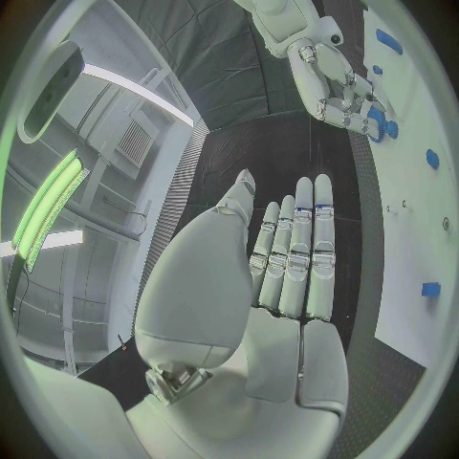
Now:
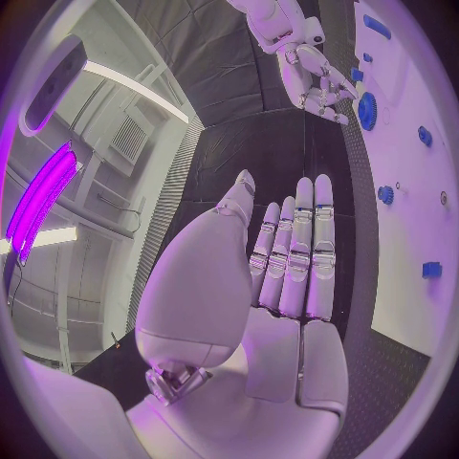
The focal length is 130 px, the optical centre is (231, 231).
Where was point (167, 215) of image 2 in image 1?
[172, 218]
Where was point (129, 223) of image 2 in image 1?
[135, 225]
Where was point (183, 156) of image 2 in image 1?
[188, 159]
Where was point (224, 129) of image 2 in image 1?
[229, 133]
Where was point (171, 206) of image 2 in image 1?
[176, 208]
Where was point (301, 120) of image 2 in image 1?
[307, 124]
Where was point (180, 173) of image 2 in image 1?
[185, 176]
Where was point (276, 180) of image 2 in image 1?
[282, 184]
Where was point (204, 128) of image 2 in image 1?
[209, 131]
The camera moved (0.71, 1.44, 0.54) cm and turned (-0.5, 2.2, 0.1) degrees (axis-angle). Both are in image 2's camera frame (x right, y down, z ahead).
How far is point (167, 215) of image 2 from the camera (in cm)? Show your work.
Match in image 1: (172, 218)
Lens distortion: too large to triangulate
Depth: about 126.8 cm
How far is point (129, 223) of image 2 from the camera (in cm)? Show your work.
Match in image 1: (135, 225)
Lens distortion: too large to triangulate
Depth: about 156.6 cm
